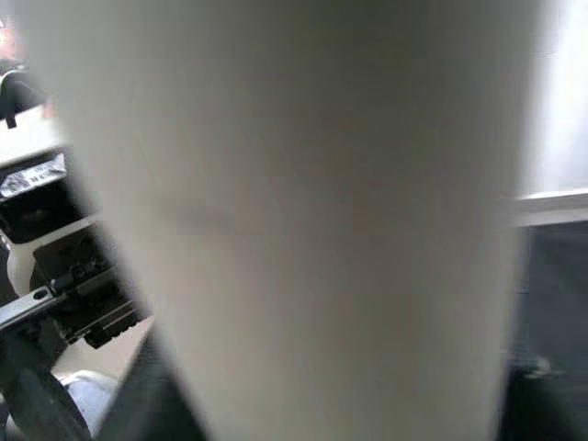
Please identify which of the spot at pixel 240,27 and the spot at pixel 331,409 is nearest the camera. The spot at pixel 240,27.
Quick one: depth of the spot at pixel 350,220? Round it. 2 inches.
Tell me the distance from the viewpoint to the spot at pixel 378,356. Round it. 2 inches.
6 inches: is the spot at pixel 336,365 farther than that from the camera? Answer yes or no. No.
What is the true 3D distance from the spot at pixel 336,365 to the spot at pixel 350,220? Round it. 1 inch.
